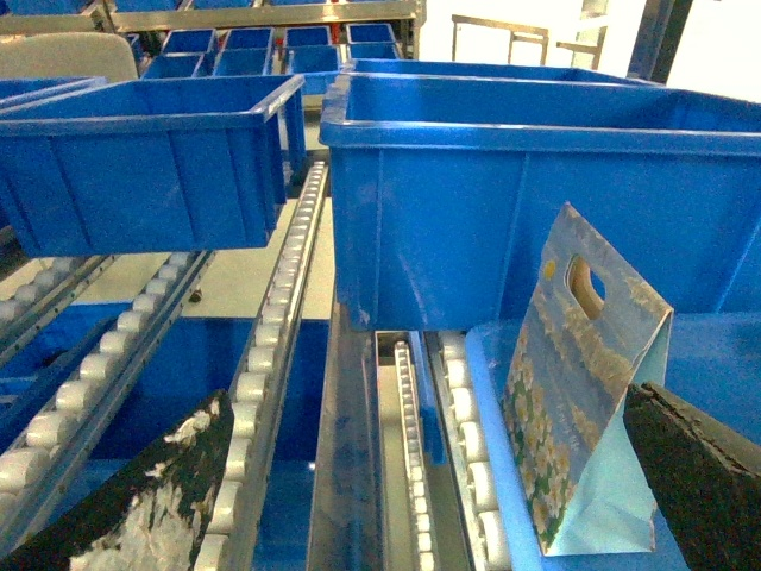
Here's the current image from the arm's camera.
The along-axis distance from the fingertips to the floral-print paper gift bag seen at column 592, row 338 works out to 4.2 inches.
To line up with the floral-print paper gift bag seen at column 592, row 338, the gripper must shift right.
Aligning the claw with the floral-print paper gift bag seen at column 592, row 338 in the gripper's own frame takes 3.3 inches right and 2.4 inches down.
